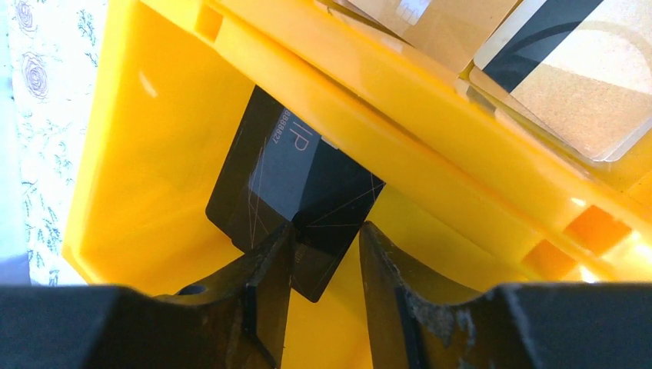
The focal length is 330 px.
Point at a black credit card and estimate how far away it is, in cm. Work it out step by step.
Position in the image: (291, 180)
Edges: (228, 153), (351, 243)
Apparent size = sqrt((351 - 228)^2 + (243 - 153)^2) = 152 px
Real size ≈ 7.3 cm
Distance = focal length * real size / apparent size = 330 * 7.3 / 152 = 15.8 cm
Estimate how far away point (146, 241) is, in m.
0.148
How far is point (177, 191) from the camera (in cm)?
15.3
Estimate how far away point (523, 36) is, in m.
0.112
